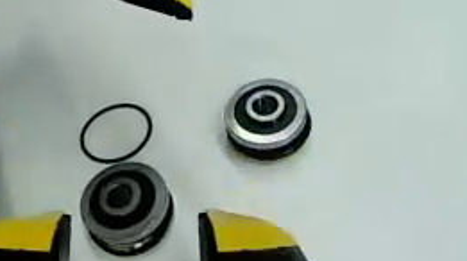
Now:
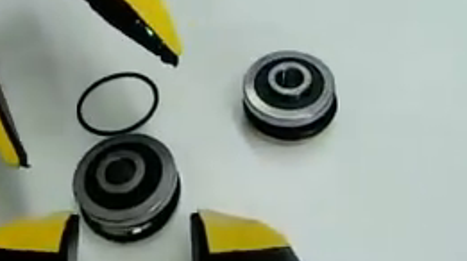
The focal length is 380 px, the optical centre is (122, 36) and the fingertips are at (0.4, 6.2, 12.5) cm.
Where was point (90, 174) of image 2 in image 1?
[94, 199]
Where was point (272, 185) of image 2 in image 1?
[259, 199]
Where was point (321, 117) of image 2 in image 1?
[295, 137]
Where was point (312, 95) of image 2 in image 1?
[286, 119]
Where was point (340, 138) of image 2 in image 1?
[316, 154]
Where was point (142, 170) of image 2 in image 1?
[138, 194]
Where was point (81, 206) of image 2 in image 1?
[88, 227]
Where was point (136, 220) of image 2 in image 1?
[136, 236]
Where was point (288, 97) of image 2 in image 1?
[265, 123]
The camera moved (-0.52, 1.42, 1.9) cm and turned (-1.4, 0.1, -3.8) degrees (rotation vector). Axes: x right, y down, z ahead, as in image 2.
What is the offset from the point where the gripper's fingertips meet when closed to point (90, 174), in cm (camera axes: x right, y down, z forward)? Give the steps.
Match in image 1: (94, 199)
Lens distortion: too large to triangulate
Depth by eye ≈ 14.3 cm
Right of the camera ≈ -1.3 cm
Down from the camera ≈ 5.4 cm
Offset = (right, down, depth) − fingertips = (-1.3, 5.4, 14.3) − (0.4, 6.2, 12.5) = (-1.7, -0.8, 1.8) cm
Would the fingertips close on that exact spot? no
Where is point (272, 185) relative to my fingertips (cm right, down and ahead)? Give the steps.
Match in image 1: (259, 199)
Lens distortion: too large to triangulate
Depth by eye ≈ 13.7 cm
Right of the camera ≈ 6.1 cm
Down from the camera ≈ 6.0 cm
Offset = (right, down, depth) − fingertips = (6.1, 6.0, 13.7) − (0.4, 6.2, 12.5) = (5.7, -0.2, 1.2) cm
Would the fingertips close on that exact spot? no
